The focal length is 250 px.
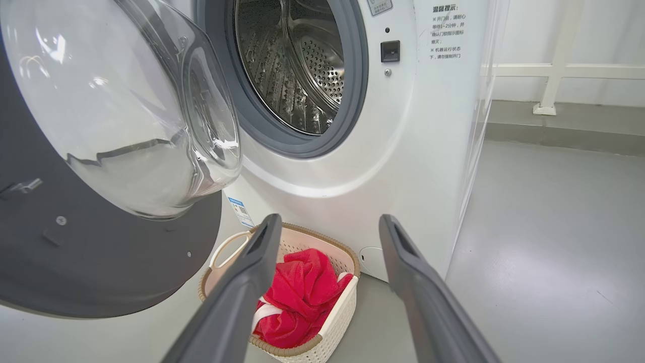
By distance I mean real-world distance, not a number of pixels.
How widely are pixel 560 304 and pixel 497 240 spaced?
7.30 inches

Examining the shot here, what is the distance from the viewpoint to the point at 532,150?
89.1 cm

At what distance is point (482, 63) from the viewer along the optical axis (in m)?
0.246

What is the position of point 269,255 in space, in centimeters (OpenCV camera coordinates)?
(-1.8, 1.9, 8.6)

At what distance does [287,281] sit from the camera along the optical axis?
460mm

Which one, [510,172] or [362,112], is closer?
[362,112]

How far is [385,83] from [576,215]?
707mm

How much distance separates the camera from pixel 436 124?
291mm

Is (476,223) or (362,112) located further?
(476,223)

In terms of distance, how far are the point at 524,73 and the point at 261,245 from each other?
4.197 ft

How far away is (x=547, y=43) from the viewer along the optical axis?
885 mm

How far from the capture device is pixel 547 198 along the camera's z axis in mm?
702

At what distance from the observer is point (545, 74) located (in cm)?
88.7

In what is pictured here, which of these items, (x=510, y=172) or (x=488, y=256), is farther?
(x=510, y=172)

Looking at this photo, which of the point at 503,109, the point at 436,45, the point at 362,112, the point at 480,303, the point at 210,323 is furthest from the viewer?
the point at 503,109

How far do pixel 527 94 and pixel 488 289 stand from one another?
0.951m

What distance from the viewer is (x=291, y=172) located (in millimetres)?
525

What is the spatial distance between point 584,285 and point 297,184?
0.644 meters

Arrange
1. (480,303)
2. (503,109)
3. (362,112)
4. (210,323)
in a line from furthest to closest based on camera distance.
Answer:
1. (503,109)
2. (480,303)
3. (362,112)
4. (210,323)

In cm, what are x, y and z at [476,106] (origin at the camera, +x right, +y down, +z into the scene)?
(17.5, -10.7, 27.5)

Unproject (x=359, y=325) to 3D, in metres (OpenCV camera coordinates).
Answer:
(0.081, 0.259, 0.517)

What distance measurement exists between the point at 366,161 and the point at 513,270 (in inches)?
17.88

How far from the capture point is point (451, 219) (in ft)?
1.194
